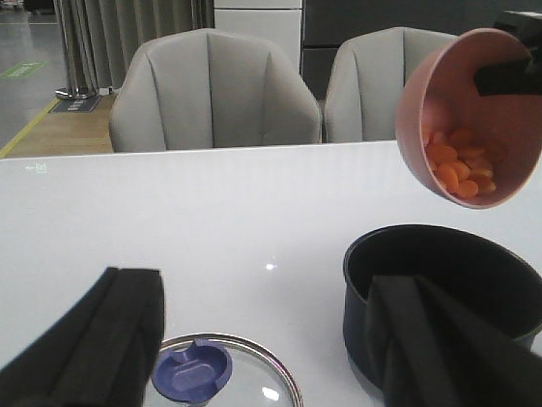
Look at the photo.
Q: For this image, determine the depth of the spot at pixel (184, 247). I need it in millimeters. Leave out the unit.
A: 615
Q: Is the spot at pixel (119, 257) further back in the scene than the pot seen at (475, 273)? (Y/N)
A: Y
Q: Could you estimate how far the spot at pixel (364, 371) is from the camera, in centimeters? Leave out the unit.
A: 42.4
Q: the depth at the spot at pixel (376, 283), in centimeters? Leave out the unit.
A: 10.9
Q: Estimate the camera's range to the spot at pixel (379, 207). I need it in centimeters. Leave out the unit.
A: 71.6
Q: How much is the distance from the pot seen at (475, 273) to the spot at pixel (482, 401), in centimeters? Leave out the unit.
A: 43.2
